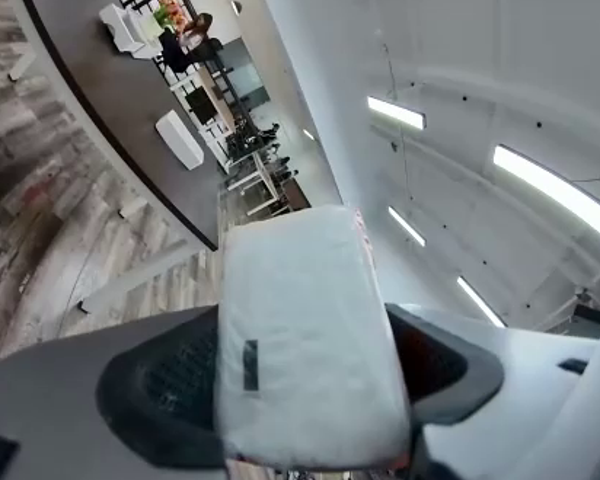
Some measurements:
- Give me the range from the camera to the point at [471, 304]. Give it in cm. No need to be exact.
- It's about 402 cm away.
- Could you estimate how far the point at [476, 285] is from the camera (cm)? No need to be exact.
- That's 369 cm.
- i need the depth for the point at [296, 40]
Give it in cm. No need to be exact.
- About 281 cm.
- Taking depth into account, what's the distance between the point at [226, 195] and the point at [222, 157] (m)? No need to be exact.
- Close to 1.03 m.
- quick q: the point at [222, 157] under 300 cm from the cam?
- No
